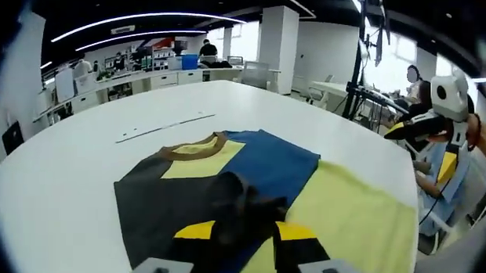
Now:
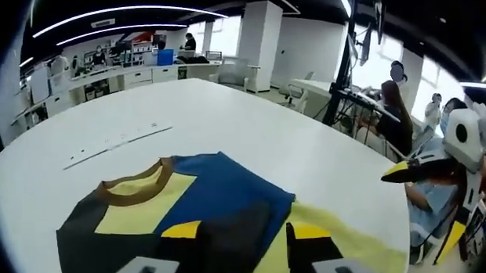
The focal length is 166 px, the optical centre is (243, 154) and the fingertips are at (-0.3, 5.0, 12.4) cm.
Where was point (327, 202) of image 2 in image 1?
[345, 164]
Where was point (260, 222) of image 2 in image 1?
[295, 173]
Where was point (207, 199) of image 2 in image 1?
[255, 157]
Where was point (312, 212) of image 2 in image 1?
[334, 167]
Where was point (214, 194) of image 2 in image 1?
[260, 154]
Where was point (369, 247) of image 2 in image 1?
[381, 199]
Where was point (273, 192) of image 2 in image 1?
[304, 153]
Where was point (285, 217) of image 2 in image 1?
[314, 170]
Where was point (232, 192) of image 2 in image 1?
[274, 152]
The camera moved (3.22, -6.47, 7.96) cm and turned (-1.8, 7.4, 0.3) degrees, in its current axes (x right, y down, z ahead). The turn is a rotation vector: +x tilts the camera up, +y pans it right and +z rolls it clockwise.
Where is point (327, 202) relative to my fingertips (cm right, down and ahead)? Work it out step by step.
In image 1: (345, 164)
Lens distortion: too large to triangulate
Estimated depth ≈ 23.1 cm
Right of the camera ≈ 13.3 cm
Down from the camera ≈ 7.7 cm
From the fingertips = (right, down, depth) − fingertips = (13.3, 7.7, 23.1) − (-0.3, 5.0, 12.4) = (13.6, 2.7, 10.7) cm
Would closing now pinch that exact spot? no
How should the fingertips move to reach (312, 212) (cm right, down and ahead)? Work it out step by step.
In image 1: (334, 167)
Lens distortion: too large to triangulate
Estimated depth ≈ 20.4 cm
Right of the camera ≈ 9.4 cm
Down from the camera ≈ 8.0 cm
From the fingertips = (right, down, depth) − fingertips = (9.4, 8.0, 20.4) − (-0.3, 5.0, 12.4) = (9.7, 3.0, 8.0) cm
Would closing now pinch that exact spot? no
